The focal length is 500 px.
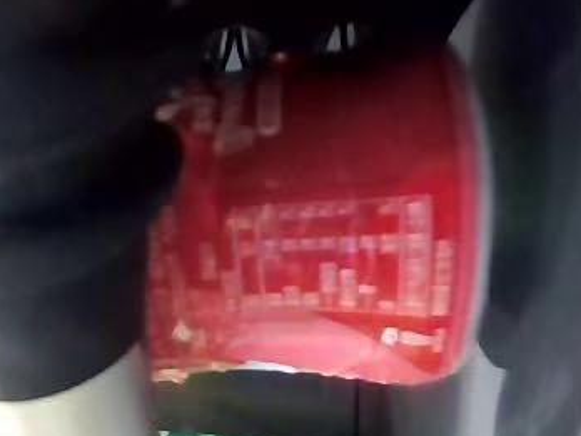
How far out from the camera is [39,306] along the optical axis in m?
0.055

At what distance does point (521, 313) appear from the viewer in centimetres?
8.9

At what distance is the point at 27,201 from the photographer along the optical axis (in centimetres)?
5.0

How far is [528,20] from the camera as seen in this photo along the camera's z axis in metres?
0.089

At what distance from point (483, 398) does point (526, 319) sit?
1.13 inches

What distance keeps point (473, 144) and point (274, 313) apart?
39mm

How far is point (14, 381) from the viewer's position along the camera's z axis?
2.36 inches

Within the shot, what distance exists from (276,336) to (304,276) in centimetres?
1.2

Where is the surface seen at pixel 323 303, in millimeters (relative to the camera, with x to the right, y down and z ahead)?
(5, 14, 85)

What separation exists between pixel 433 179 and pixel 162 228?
0.139 ft

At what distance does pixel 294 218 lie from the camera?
0.274 feet

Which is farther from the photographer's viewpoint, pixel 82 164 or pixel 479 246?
pixel 479 246

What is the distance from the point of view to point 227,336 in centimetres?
8.7

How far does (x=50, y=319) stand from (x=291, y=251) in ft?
0.131

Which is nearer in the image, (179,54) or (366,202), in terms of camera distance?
(179,54)

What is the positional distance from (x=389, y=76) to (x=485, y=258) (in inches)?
1.30

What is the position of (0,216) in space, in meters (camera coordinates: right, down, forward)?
(-0.031, -0.001, 0.050)

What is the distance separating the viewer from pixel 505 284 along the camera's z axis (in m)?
0.096

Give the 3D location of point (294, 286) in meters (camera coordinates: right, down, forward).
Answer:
(0.001, 0.011, 0.085)

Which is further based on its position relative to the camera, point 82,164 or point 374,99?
point 374,99

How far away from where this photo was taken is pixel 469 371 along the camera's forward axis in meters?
0.117
